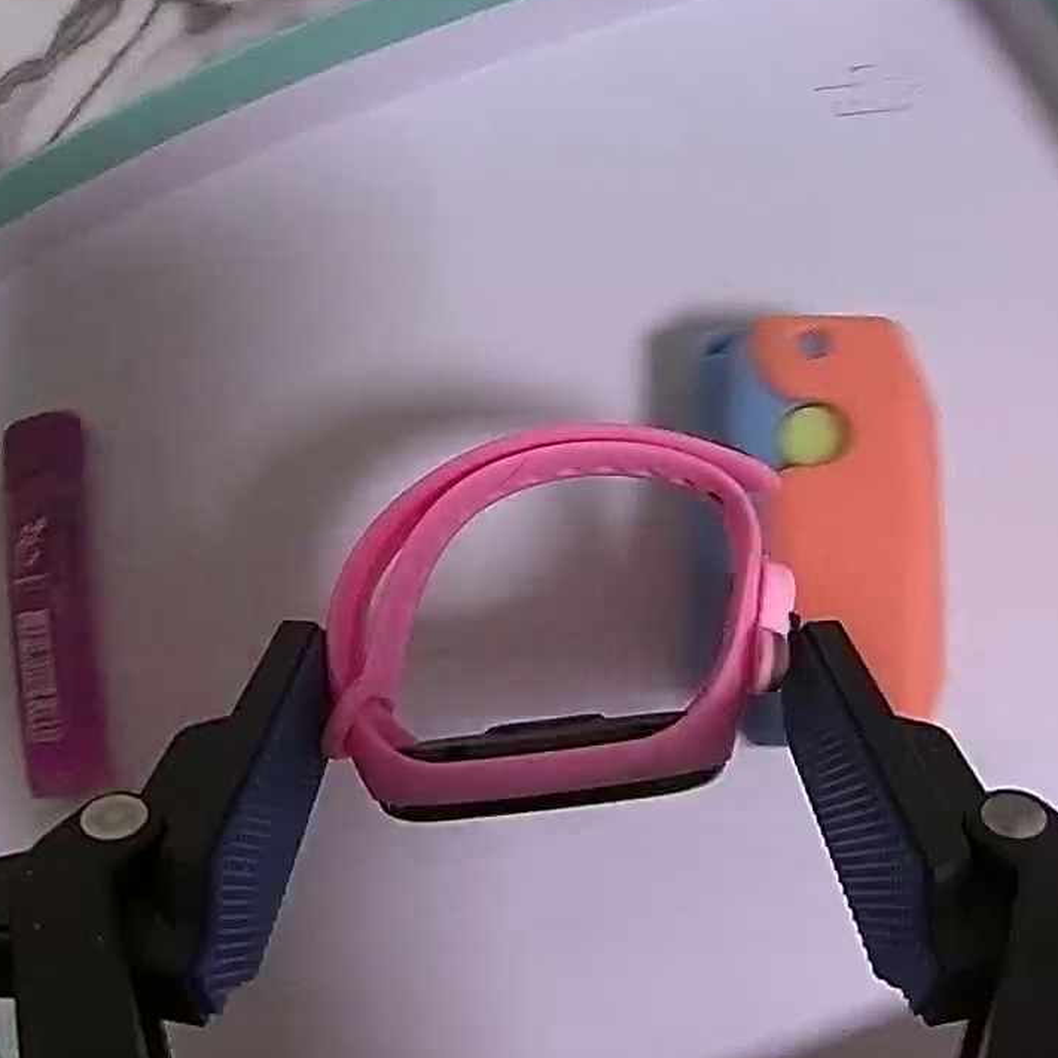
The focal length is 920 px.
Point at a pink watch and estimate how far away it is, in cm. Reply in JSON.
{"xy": [536, 762], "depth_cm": 10.5}
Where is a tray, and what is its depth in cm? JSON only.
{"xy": [453, 212], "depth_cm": 18.3}
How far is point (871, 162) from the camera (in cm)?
17.5
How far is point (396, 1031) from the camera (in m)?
0.139
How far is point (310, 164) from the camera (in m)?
0.190
